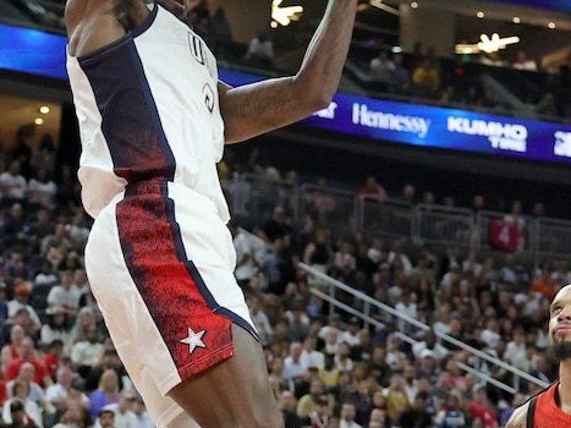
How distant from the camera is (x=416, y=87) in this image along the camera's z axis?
3136 cm

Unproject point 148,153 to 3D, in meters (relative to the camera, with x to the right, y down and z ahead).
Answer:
(-0.44, -0.19, 5.63)

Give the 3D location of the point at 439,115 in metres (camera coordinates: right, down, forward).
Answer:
(2.68, -1.72, 30.93)

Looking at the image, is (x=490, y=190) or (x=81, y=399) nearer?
(x=81, y=399)

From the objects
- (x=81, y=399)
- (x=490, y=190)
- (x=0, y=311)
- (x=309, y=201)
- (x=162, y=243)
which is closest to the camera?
(x=162, y=243)

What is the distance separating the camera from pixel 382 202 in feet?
95.0

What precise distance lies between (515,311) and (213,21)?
7.61 metres

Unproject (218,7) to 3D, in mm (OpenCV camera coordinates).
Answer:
(-1243, -3814, 32568)

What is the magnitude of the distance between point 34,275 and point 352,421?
503 centimetres

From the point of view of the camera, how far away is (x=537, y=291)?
27248 millimetres

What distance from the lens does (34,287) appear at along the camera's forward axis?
20239 millimetres

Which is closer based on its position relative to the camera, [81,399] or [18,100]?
[81,399]

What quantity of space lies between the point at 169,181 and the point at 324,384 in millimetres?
14021

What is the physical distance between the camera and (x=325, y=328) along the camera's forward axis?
2167 cm

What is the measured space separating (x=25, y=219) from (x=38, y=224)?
0.77 m

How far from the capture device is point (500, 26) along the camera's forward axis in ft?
118

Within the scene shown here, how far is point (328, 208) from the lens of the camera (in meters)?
28.1

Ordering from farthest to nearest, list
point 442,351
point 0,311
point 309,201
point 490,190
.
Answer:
point 490,190
point 309,201
point 442,351
point 0,311

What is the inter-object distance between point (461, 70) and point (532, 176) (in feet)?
11.1

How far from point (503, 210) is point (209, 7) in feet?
21.7

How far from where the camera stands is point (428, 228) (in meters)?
29.4

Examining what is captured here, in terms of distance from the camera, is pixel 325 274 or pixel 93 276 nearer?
pixel 93 276

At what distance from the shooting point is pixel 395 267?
1025 inches
